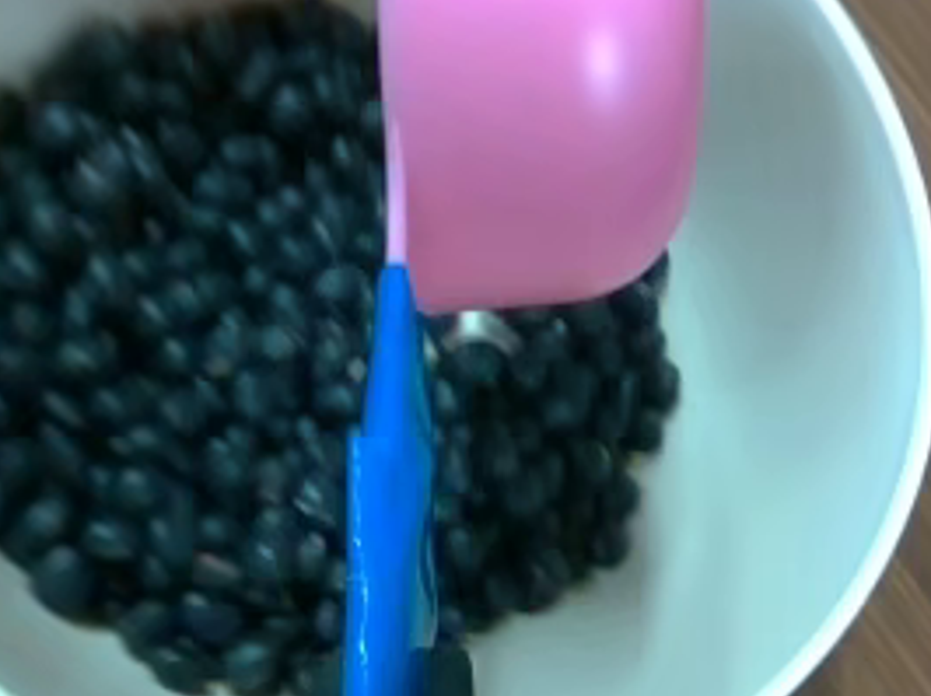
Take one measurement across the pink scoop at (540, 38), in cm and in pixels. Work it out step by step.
Real span ≈ 3.4 cm
Edges: (383, 38), (701, 38)
Span in the image = 701 - 383 = 318 px
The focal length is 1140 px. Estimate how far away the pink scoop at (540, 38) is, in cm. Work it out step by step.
Distance from the camera = focal length × real span / span in the image = 1140 × 3.4 / 318 = 12.2 cm
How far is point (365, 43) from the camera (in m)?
0.22
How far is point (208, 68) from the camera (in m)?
0.21
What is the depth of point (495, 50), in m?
0.12
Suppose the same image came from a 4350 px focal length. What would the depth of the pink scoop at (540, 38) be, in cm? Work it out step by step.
Distance from the camera = focal length × real span / span in the image = 4350 × 3.4 / 318 = 46.5 cm
